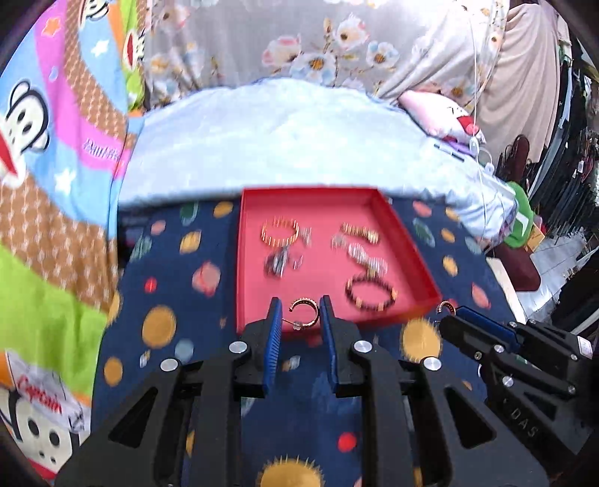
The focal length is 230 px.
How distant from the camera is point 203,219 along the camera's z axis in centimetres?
37.6

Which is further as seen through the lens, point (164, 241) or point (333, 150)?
point (333, 150)

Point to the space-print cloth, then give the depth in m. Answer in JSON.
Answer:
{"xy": [168, 299], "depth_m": 0.267}

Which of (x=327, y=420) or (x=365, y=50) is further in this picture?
(x=365, y=50)

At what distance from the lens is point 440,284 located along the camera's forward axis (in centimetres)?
31.9

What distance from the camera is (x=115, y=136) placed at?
39.7cm

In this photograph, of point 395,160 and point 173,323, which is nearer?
point 173,323

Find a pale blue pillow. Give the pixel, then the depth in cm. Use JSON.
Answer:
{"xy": [292, 138], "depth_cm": 54.4}

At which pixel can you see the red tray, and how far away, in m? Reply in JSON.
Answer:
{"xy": [419, 262], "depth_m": 0.289}

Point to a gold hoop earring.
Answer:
(305, 314)

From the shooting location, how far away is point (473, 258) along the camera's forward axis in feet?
1.206

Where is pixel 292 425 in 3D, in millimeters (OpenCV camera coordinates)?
(-8, 187, 184)

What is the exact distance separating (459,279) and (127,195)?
0.634 m

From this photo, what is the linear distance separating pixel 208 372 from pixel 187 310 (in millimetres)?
231

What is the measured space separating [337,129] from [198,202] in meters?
0.471

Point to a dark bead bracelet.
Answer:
(370, 294)

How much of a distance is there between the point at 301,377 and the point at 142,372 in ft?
0.625

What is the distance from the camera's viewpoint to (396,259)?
346 millimetres

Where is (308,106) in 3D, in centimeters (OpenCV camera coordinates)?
(3.4, -52.7, 77.5)

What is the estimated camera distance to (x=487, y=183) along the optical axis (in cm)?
56.6

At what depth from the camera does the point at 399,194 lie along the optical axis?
0.455 meters

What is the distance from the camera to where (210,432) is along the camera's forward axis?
40 mm
